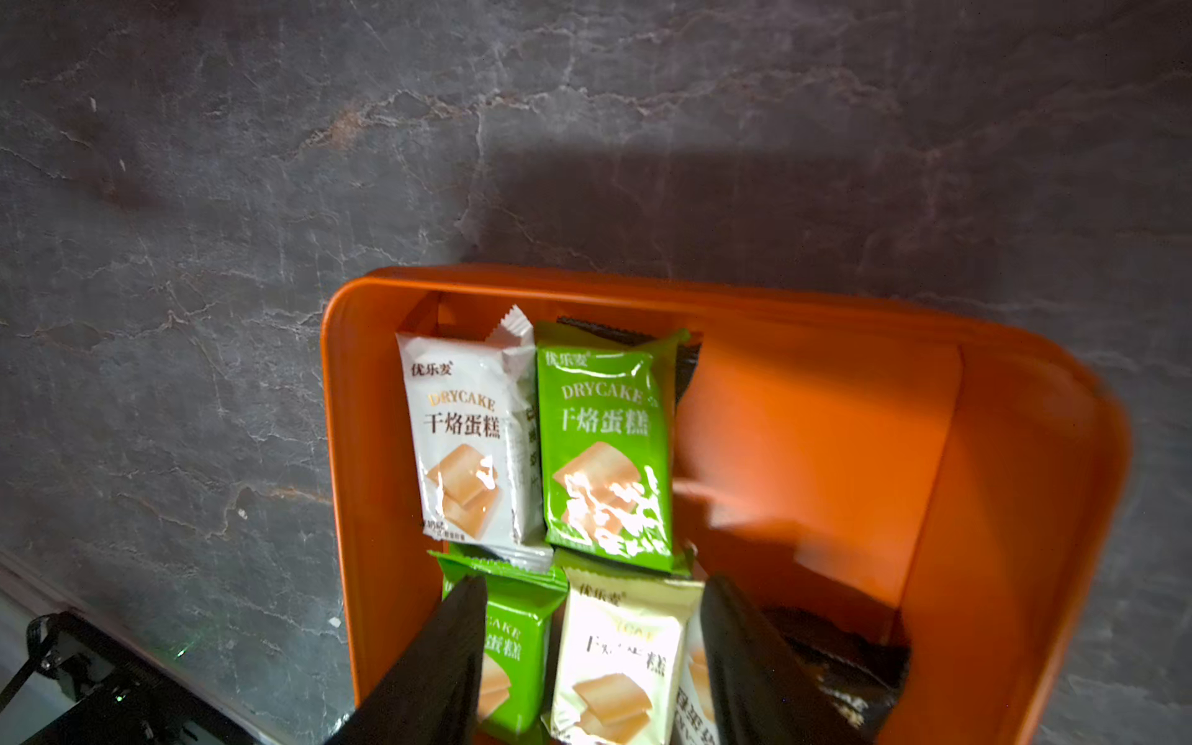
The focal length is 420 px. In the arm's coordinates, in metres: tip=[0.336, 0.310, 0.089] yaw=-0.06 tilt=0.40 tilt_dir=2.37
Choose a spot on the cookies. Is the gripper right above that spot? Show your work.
Cookies: at (606, 444)
Going straight down, the gripper lands at: (633, 502)
Error right in the picture: about -0.010 m
Error up in the picture: about 0.016 m
Picture right, in the arm's axes = (cos(yaw), sin(yaw)) = (cos(-0.06), sin(-0.06)) = (0.998, -0.060)
Picture up, in the arm's axes = (-sin(yaw), cos(yaw)) = (0.060, 0.998)
Move = error right * picture right + error up * picture up = -0.010 * (0.998, -0.060) + 0.016 * (0.060, 0.998) = (-0.009, 0.017) m
Target = tip + move = (0.336, 0.310) + (-0.009, 0.017) = (0.327, 0.327) m
Length of the move = sqrt((-0.009)^2 + 0.017^2) = 0.019 m
Lined up (within 0.02 m)? 0.019 < 0.02, so yes
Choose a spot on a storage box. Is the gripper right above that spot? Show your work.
Storage box: at (1006, 516)
Going straight down, the gripper lands at: (633, 502)
Error right in the picture: about 0.092 m
Error up in the picture: about 0.016 m (measured in the arm's xy plane; from this camera angle, the point appears below the landing spot)
Picture right, in the arm's axes = (cos(yaw), sin(yaw)) = (cos(-0.06), sin(-0.06)) = (0.998, -0.060)
Picture up, in the arm's axes = (-sin(yaw), cos(yaw)) = (0.060, 0.998)
Move = error right * picture right + error up * picture up = 0.092 * (0.998, -0.060) + 0.016 * (0.060, 0.998) = (0.093, 0.010) m
Target = tip + move = (0.336, 0.310) + (0.093, 0.010) = (0.429, 0.320) m
Length of the move = sqrt(0.093^2 + 0.010^2) = 0.094 m
Lined up (within 0.02 m)? 0.094 >= 0.02, so no
